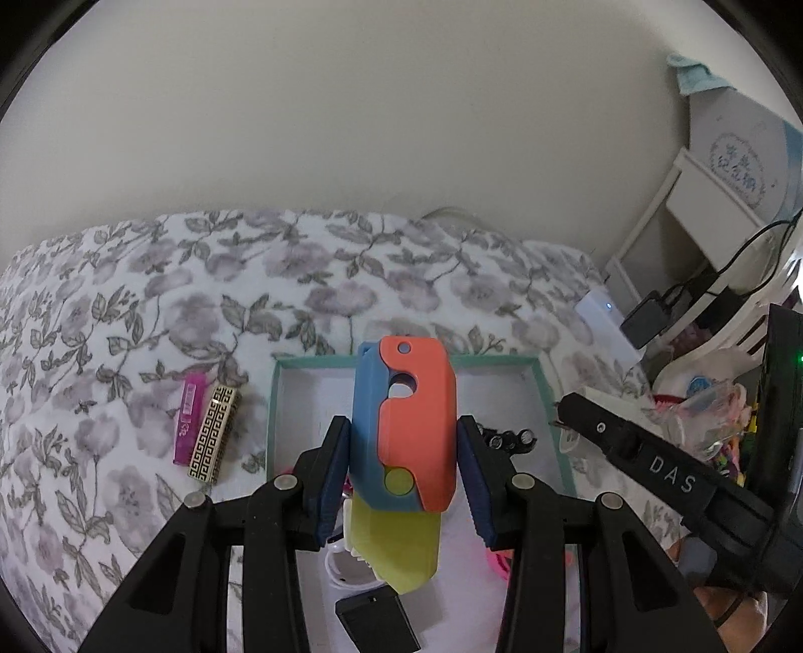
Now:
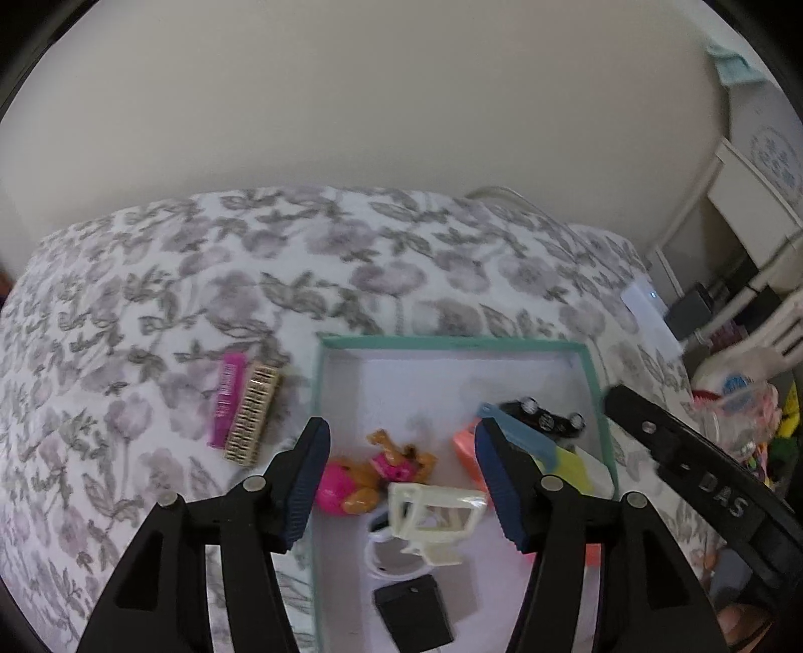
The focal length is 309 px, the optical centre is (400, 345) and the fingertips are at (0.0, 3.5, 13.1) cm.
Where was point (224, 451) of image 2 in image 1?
[188, 468]
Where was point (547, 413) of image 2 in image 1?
[495, 433]
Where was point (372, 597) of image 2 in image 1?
[335, 608]
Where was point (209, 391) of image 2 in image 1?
[173, 410]
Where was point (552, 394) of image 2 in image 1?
[504, 408]
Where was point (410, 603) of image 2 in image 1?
[371, 613]
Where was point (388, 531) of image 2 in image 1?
[342, 543]
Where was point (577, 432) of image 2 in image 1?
[529, 447]
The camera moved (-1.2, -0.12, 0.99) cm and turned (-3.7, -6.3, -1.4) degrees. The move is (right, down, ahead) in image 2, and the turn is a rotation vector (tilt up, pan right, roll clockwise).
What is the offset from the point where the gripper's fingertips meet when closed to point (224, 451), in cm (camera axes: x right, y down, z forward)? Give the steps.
Match in image 1: (188, 468)
Lens distortion: too large to triangulate
Estimated depth: about 19.3 cm
Right of the camera: about -13.0 cm
Down from the camera: about 7.9 cm
Offset = (right, down, depth) - fingertips = (-13.0, 7.9, 19.3) - (0.0, 3.5, 13.1) = (-13.0, 4.4, 6.2) cm
If I closed now, would that point be between the fingertips? no
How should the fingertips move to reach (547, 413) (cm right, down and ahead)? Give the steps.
Match in image 1: (495, 433)
Lens distortion: too large to triangulate
Estimated depth: about 21.0 cm
Right of the camera: about 11.1 cm
Down from the camera: about 5.1 cm
Offset = (right, down, depth) - fingertips = (11.1, 5.1, 21.0) - (0.0, 3.5, 13.1) = (11.1, 1.6, 7.9) cm
If I closed now, would that point be between the fingertips? no
